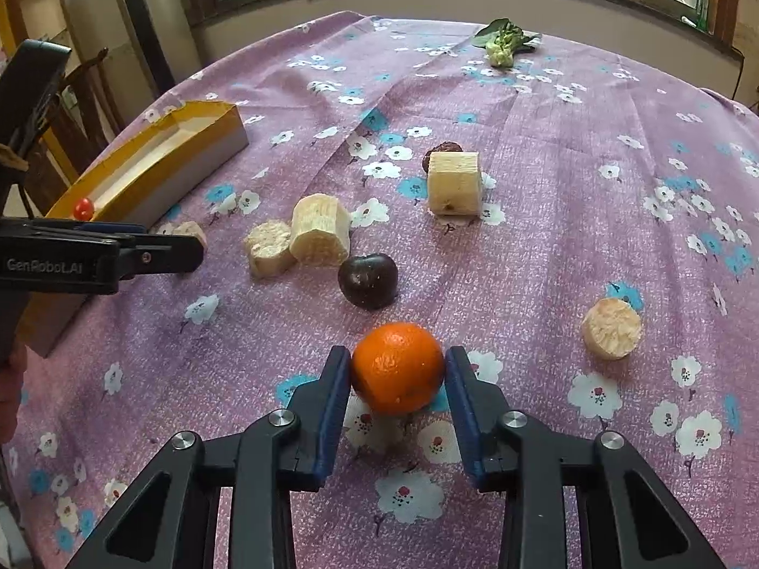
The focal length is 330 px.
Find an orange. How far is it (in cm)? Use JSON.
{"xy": [397, 364], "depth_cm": 10.9}
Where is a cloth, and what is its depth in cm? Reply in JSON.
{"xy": [632, 183], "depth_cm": 19.4}
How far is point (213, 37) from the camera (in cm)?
141.2
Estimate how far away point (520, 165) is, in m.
0.215
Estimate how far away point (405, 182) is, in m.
0.212
